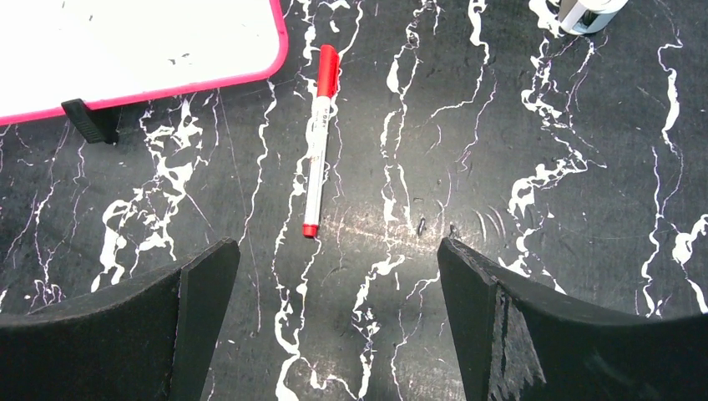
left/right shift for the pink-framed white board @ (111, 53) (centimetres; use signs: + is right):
-14.3
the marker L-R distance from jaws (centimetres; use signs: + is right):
-1.6
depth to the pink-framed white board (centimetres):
22.5
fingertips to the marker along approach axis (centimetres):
12.4
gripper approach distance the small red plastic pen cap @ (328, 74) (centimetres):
15.9
